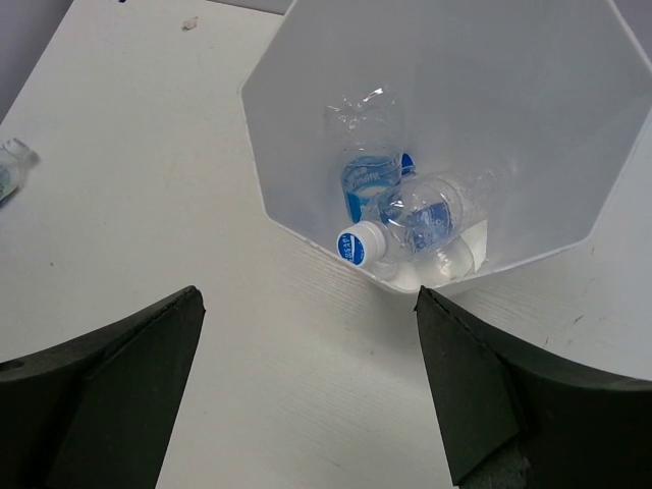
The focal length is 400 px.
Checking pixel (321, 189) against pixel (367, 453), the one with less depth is pixel (321, 189).
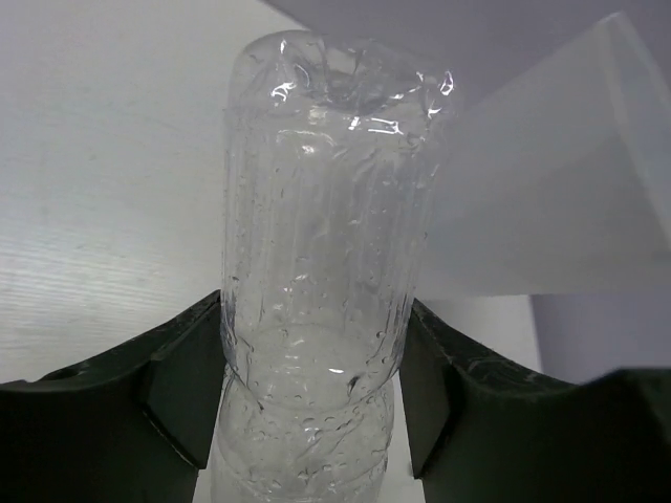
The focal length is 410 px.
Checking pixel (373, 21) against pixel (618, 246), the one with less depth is pixel (618, 246).
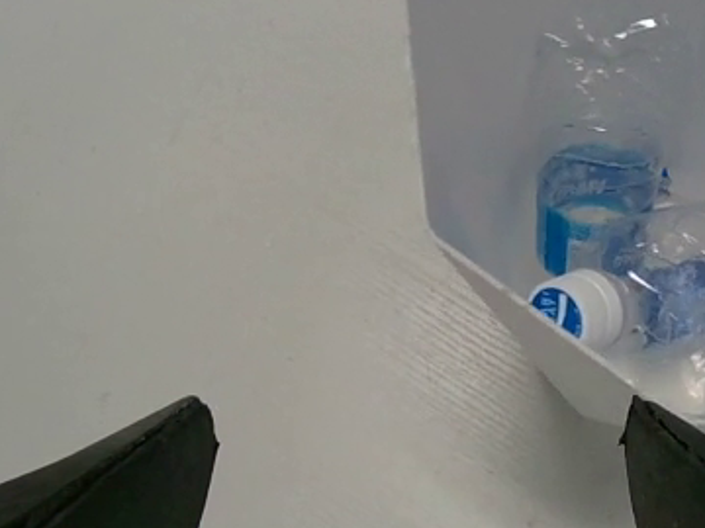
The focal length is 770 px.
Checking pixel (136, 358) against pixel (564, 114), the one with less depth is pixel (564, 114).
